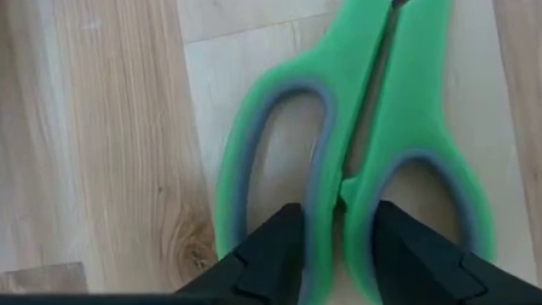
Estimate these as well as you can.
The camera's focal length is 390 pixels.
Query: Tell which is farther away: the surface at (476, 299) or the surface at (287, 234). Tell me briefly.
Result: Farther: the surface at (287, 234)
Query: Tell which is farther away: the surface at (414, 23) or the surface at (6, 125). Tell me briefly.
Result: Farther: the surface at (6, 125)
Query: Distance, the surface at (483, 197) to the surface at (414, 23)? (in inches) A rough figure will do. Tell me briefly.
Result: The distance is about 2in.
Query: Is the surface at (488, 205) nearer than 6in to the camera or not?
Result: yes
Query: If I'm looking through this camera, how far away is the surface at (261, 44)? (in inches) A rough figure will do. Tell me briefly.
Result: Its depth is about 4in.
